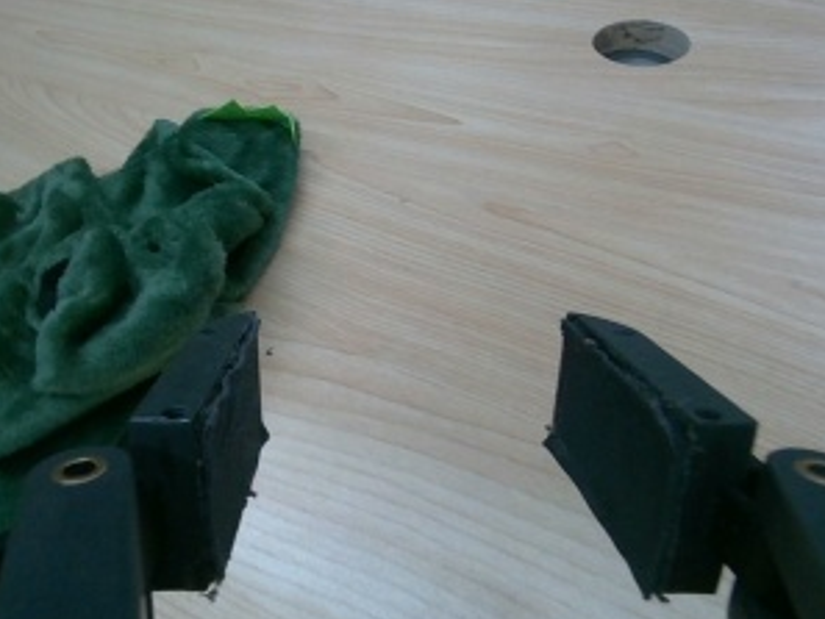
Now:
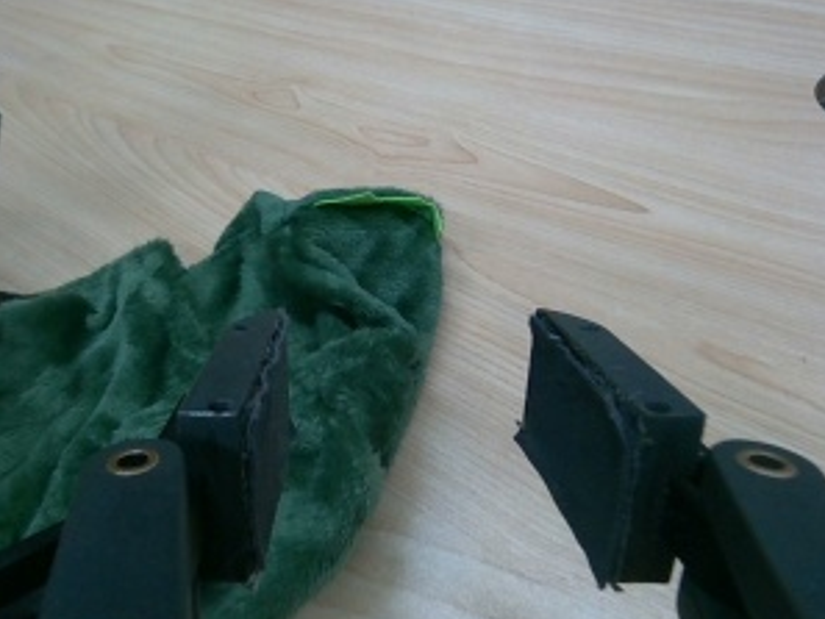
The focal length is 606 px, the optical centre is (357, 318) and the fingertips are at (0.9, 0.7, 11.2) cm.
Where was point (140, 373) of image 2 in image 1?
[58, 235]
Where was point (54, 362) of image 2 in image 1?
out of view
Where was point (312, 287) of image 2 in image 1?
[192, 170]
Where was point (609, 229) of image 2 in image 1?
[431, 136]
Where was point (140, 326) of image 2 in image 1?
[58, 207]
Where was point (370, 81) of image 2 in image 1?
[257, 48]
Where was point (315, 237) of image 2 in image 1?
[196, 138]
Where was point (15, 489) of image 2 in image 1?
out of view
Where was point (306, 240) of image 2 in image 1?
[189, 140]
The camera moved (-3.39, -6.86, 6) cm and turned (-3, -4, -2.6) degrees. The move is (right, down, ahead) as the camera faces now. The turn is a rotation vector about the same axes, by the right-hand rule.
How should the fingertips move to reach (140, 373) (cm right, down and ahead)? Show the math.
Same point in image 1: (58, 235)
Lens distortion: small
Corrected for the turn = (58, 235) rotated by (3, 4, 2.6) degrees = (111, 193)
Shift in y = 193 - 373 = -180 px
Pixels from centre = 193 - 318 = -125 px
Depth = (focal length * move down - pixels from centre * move ahead) / shift = (606 * (-6.86) - (-125) * 6) / (-180) = (-4157.16 - (-750)) / (-180) = -3407.16 / (-180) = 18.9 cm
Right of the camera = (x - centre x) * depth / focal length = (140 - 357) * 18.9 / 606 = -6.8 cm
Down from the camera = (y - centre y) * depth / focal length = (373 - 318) * 18.9 / 606 = 1.7 cm
Offset = (right, down, depth) - fingertips = (-6.8, 1.7, 18.9) - (0.9, 0.7, 11.2) = (-7.7, 1.0, 7.7) cm
Between the fingers? no
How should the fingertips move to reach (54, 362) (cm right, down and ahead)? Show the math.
Same point in image 1: out of view, so can't triangulate
Estimated depth ~ 20.2 cm
Right of the camera = (x - centre x) * depth / focal length = (54 - 357) * 20.2 / 606 = -10.1 cm
Down from the camera = (y - centre y) * depth / focal length = (362 - 318) * 20.2 / 606 = 1.5 cm
Offset = (right, down, depth) - fingertips = (-10.1, 1.5, 20.2) - (0.9, 0.7, 11.2) = (-11.0, 0.8, 9.0) cm
Between the fingers? no
